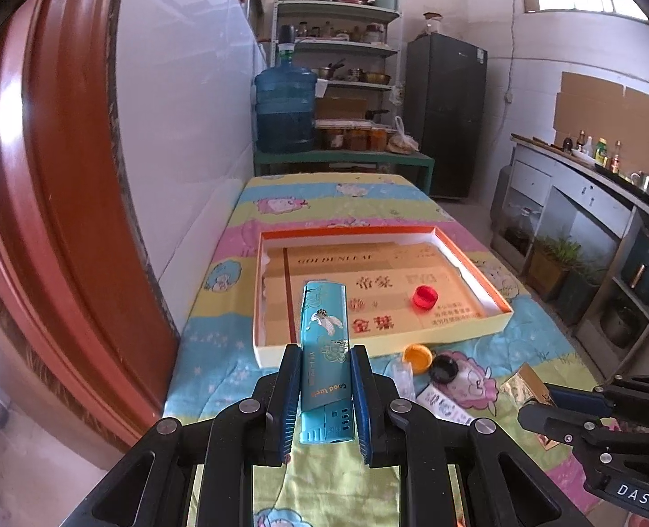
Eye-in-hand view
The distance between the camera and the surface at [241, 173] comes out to 75.8 centimetres.
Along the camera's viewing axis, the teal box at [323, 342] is 12.2 centimetres out.
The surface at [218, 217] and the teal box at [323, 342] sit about 43.0 centimetres from each other.
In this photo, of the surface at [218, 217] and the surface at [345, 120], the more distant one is the surface at [345, 120].
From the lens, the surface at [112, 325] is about 16.2 centimetres away.
